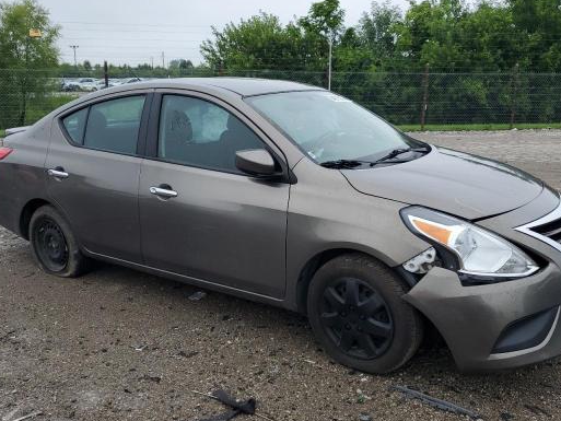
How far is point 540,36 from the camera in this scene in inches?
949

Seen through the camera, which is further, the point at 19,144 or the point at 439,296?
the point at 19,144

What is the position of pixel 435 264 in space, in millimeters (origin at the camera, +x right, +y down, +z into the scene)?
(762, 263, 2862)

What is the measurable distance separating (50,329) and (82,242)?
0.83 meters

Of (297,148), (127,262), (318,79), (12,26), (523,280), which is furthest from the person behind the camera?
(12,26)

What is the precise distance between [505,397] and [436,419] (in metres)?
0.44

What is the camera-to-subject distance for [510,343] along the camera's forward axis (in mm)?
2809

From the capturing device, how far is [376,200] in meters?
3.10

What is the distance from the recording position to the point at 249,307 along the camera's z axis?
165 inches

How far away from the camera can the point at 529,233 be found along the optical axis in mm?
2910

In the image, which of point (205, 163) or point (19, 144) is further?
point (19, 144)

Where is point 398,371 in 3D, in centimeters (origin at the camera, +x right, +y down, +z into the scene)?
(65, 89, 322)

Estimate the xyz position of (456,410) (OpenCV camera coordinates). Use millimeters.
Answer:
(879, 999, 2907)

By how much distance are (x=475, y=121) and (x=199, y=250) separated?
17.2m

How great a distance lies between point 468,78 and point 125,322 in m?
17.1

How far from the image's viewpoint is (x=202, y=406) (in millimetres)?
2998

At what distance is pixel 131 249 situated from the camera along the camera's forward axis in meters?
4.17

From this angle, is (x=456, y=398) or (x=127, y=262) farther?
(x=127, y=262)

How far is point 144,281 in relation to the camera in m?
4.77

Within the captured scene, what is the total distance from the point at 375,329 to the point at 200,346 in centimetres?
116

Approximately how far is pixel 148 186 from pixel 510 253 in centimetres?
233

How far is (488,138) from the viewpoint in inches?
624

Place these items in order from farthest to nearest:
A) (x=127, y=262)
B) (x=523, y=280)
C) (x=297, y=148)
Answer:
(x=127, y=262) > (x=297, y=148) > (x=523, y=280)
